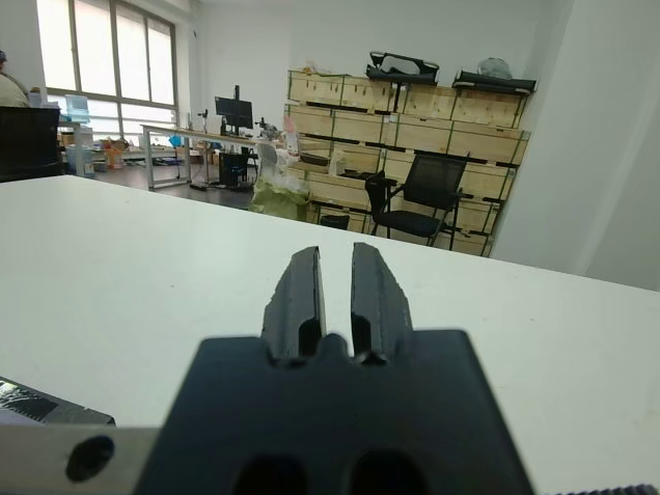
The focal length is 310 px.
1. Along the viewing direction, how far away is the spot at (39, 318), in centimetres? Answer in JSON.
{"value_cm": 27.9}
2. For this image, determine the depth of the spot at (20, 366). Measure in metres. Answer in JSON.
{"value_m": 0.221}
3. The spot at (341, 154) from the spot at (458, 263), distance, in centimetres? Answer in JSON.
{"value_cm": 255.8}
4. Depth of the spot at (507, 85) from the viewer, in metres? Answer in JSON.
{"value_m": 2.347}
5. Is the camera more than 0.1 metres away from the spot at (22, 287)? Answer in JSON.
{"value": true}
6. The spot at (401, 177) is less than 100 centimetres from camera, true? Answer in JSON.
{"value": false}
